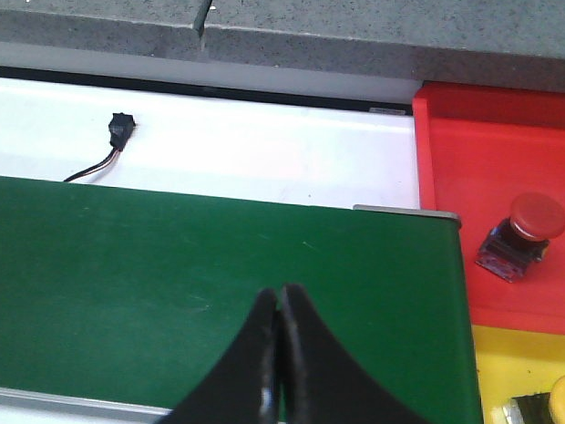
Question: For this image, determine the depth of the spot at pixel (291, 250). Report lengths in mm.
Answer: 317

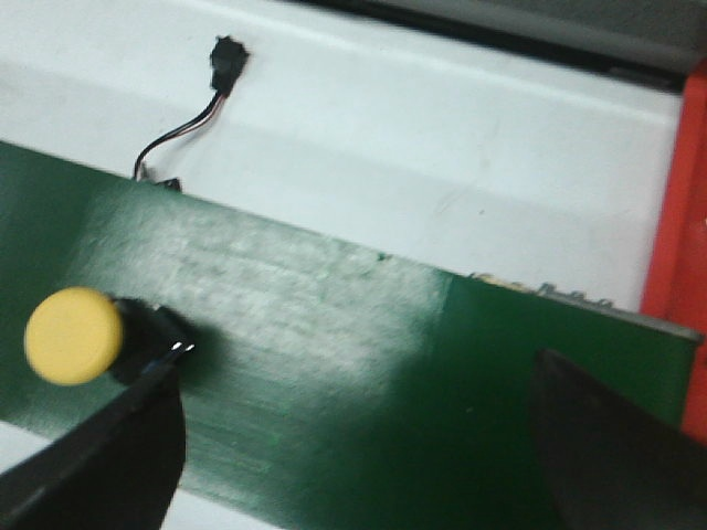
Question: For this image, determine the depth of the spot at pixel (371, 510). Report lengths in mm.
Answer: 256

